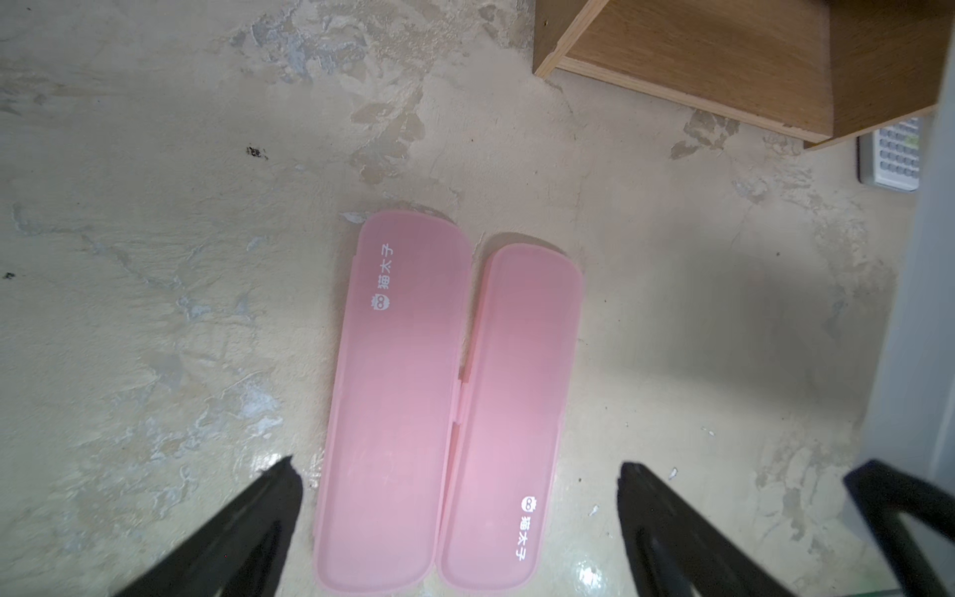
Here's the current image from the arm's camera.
Relative to the gripper, the pink case at (399, 349) is on the left.
